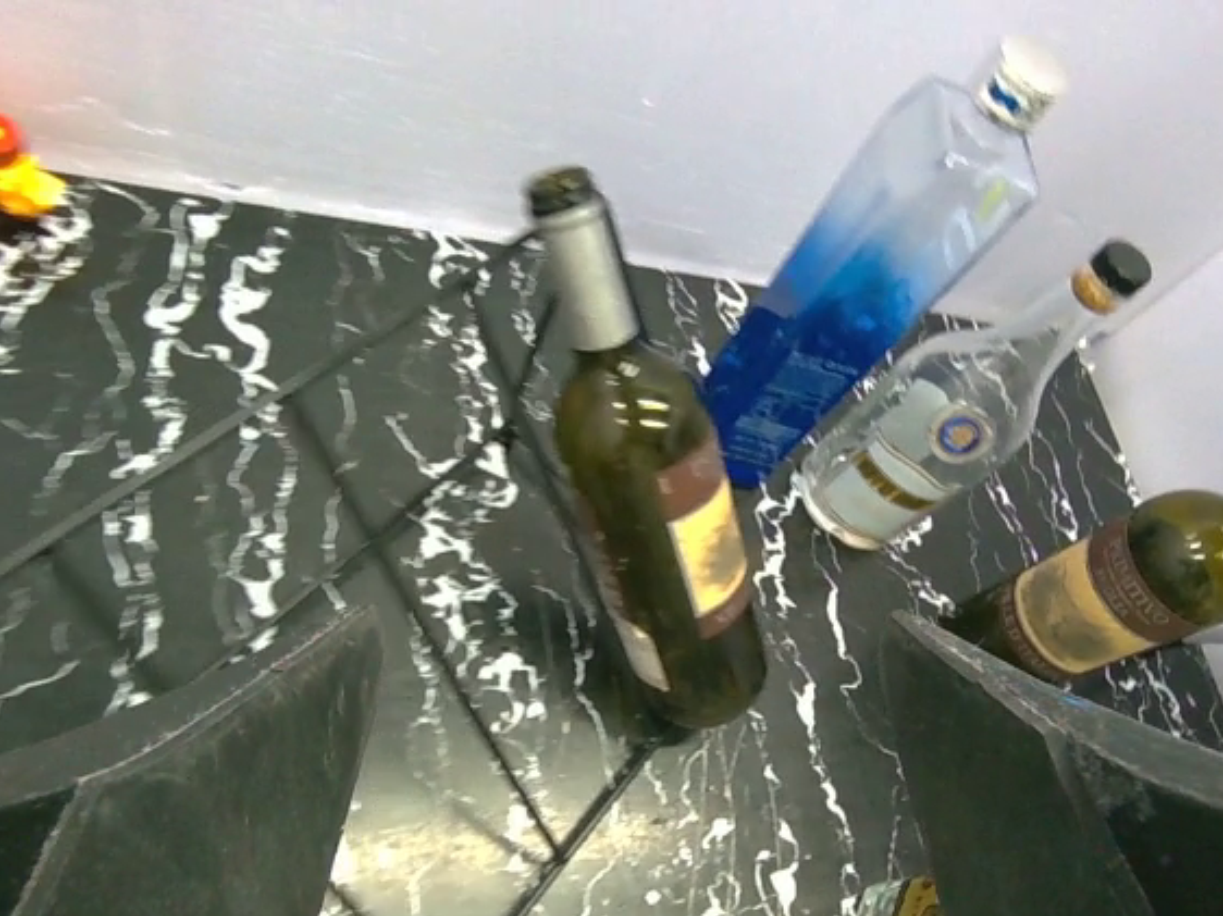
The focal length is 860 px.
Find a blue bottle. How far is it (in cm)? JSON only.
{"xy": [941, 179], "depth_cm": 37.0}
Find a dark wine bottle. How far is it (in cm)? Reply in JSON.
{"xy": [1176, 566], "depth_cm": 43.0}
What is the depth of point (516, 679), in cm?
48.0
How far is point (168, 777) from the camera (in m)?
0.08
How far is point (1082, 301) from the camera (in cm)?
42.8
